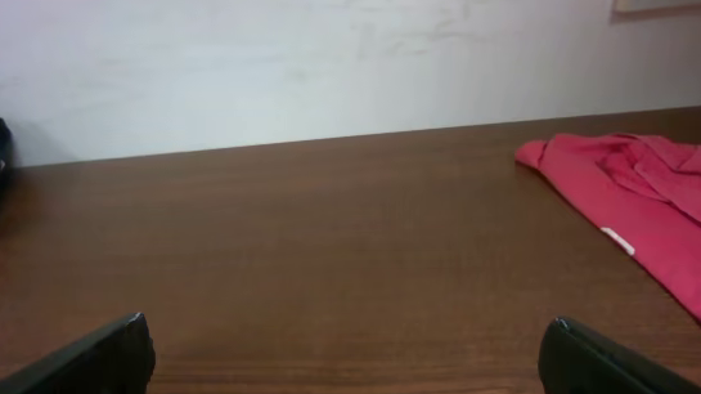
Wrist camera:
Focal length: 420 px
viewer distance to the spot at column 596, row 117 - 588 millimeters
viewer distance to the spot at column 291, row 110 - 611 millimeters
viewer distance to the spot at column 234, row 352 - 309 millimeters
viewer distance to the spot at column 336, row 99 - 601 millimeters
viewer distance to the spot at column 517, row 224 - 400 millimeters
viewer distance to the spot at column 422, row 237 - 400 millimeters
